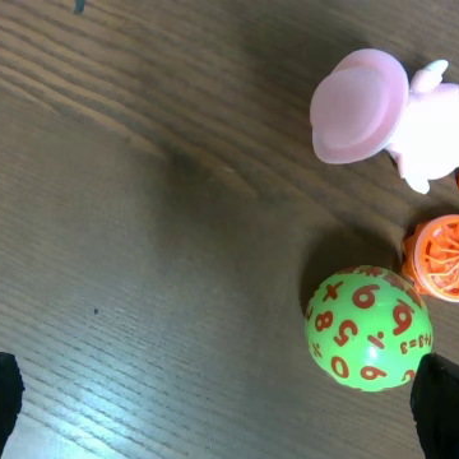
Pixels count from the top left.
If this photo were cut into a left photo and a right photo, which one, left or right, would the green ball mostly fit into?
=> right
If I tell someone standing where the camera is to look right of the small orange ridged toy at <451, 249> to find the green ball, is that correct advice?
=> no
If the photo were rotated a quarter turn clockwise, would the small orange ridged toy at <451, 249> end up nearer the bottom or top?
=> bottom
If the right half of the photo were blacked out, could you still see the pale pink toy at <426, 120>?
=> no
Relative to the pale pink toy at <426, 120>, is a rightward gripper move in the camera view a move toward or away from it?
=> toward
